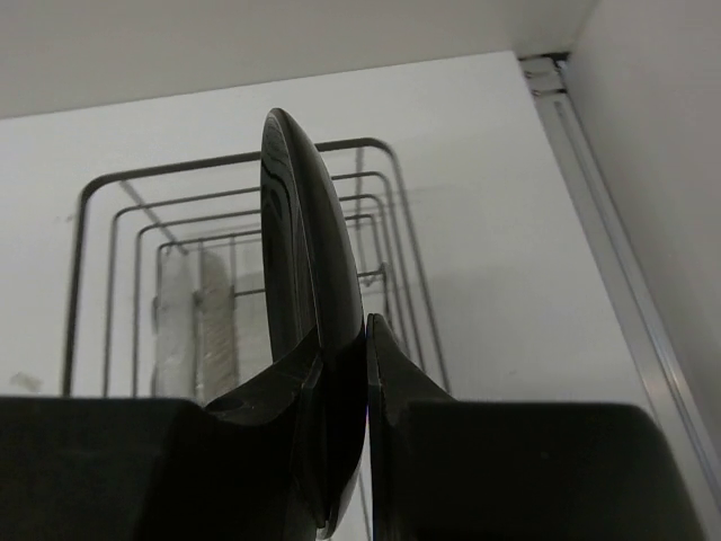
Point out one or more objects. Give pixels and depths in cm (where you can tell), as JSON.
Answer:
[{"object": "glossy black plate", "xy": [299, 225]}, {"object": "metal rail", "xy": [597, 225], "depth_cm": 46.7}, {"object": "clear glassy plate", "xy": [192, 327]}, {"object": "dish rack", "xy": [112, 220]}]

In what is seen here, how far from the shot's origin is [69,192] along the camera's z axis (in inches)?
18.38

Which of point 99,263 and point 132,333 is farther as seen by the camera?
point 99,263

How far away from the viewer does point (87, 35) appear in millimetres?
425

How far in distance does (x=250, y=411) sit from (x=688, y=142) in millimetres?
470

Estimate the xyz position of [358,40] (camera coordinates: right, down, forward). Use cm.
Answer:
(-1.3, -25.1, 48.6)

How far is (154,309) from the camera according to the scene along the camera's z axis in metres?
0.420

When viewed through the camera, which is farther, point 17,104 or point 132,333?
point 17,104

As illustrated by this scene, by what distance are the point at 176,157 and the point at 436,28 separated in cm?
32.1

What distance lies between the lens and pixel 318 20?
454 millimetres

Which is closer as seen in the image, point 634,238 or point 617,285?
point 617,285

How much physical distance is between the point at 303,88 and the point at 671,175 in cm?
39.9

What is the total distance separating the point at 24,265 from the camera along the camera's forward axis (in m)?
0.437

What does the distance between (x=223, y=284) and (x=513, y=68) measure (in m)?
0.417

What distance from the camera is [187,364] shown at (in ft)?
1.311

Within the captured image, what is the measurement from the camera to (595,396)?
389 mm

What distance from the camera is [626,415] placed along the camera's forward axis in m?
0.035

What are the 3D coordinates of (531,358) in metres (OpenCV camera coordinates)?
(0.146, 0.083, 0.401)
